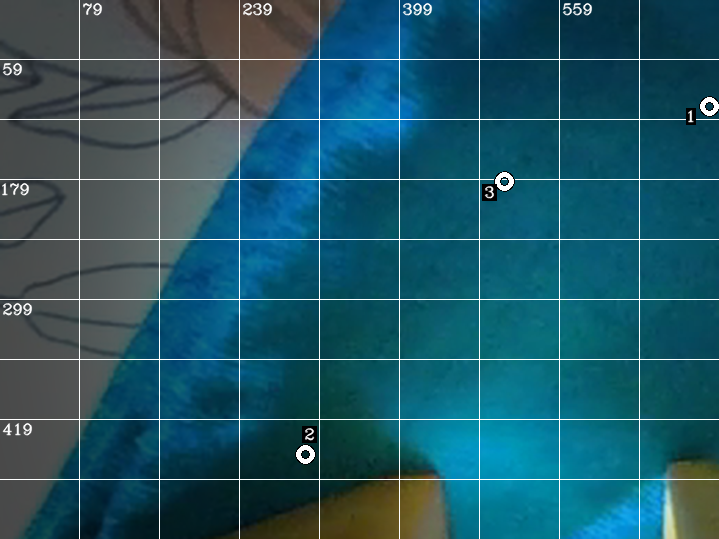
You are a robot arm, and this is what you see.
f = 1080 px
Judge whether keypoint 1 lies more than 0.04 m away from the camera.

Yes

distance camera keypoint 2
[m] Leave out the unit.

0.088

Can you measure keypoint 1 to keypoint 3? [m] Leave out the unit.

0.016

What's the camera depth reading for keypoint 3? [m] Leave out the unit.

0.078

